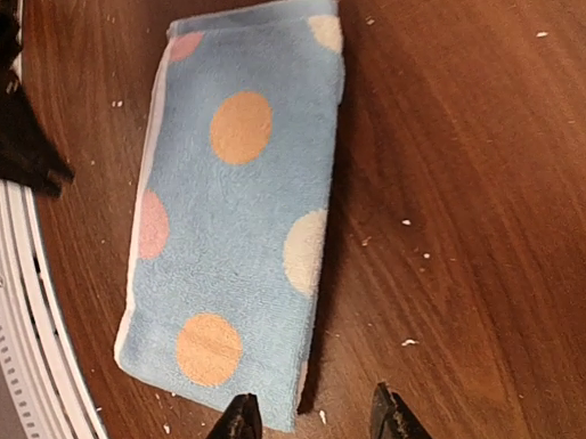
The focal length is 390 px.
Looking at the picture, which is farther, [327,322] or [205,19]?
[205,19]

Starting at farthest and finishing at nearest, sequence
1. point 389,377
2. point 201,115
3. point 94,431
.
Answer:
point 94,431 > point 201,115 > point 389,377

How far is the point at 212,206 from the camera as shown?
231mm

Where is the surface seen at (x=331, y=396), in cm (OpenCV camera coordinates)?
(2.1, 10.3, 21.0)

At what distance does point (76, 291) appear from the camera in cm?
27.5

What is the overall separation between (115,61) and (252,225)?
0.653ft

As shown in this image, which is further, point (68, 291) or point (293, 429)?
point (68, 291)

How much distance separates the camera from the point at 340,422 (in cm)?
20.7

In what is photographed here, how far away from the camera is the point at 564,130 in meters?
0.182

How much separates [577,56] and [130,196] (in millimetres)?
319

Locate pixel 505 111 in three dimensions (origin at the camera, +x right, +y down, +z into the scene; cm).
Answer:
(12.3, -6.2, 19.4)

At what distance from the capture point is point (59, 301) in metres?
0.282

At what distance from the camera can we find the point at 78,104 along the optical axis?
0.296 metres

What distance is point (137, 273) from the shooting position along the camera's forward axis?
24.1 cm

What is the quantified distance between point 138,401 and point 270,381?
0.119 m

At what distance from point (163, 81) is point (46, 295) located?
21.0 centimetres

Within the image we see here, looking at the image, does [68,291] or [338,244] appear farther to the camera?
[68,291]

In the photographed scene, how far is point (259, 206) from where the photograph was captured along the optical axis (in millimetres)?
220

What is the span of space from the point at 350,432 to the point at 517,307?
0.120m

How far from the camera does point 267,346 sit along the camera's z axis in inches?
8.25

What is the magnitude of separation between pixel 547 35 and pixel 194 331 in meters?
0.289

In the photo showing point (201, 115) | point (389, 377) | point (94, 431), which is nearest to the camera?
point (389, 377)

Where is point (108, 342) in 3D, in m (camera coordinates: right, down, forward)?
(-0.140, 0.094, 0.261)
